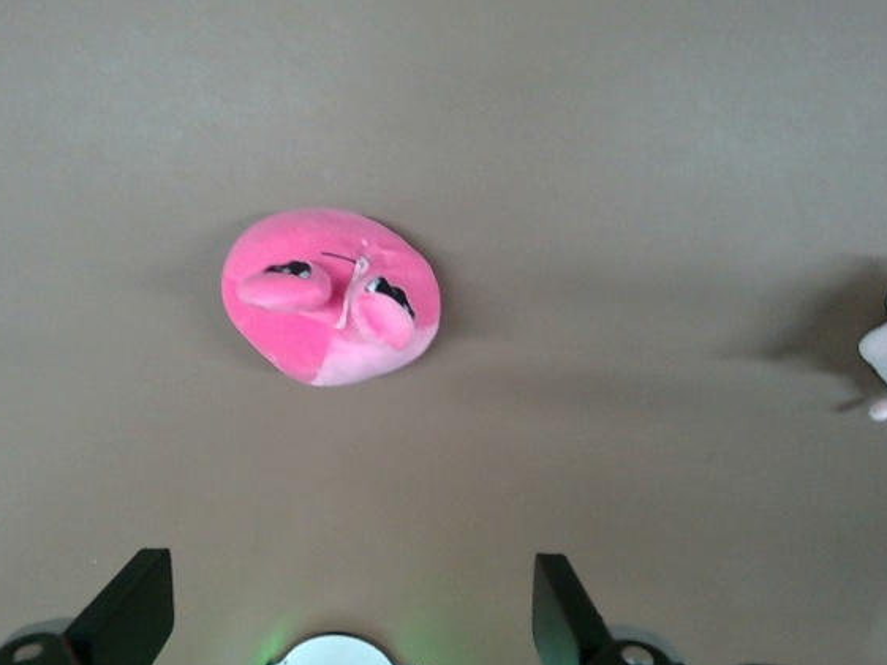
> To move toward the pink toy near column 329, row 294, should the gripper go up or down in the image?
up
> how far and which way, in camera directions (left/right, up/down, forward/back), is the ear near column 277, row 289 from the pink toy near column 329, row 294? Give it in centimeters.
left: 3.3, up: 0.1 and back: 2.3
